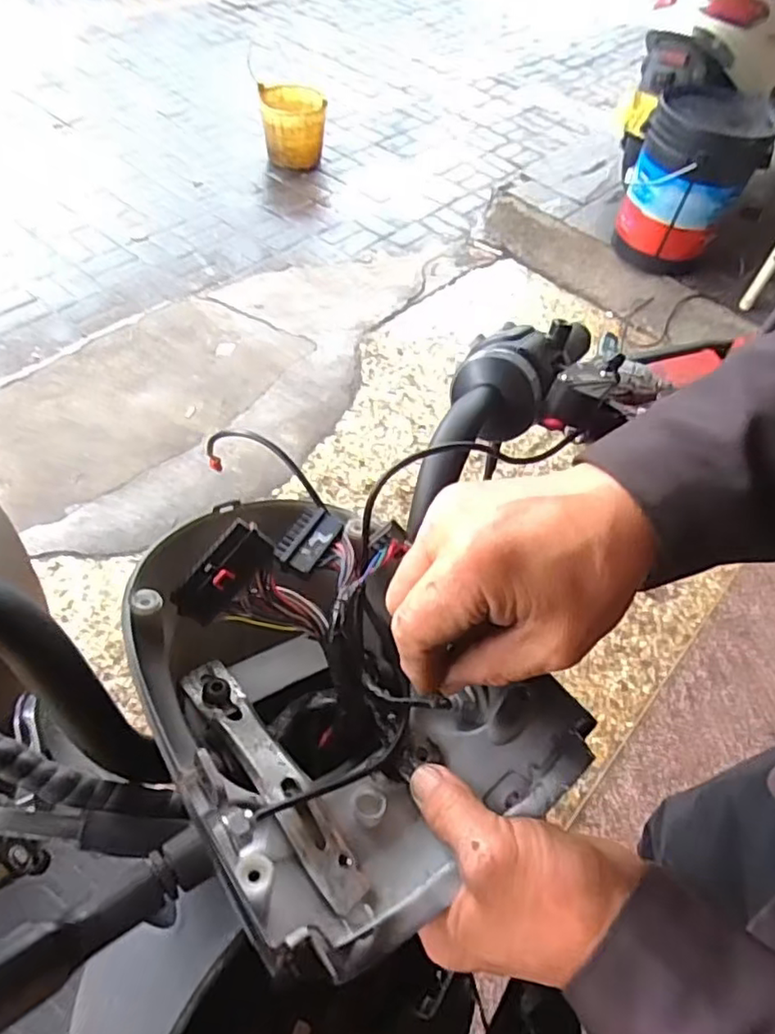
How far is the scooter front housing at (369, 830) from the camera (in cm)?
28.9
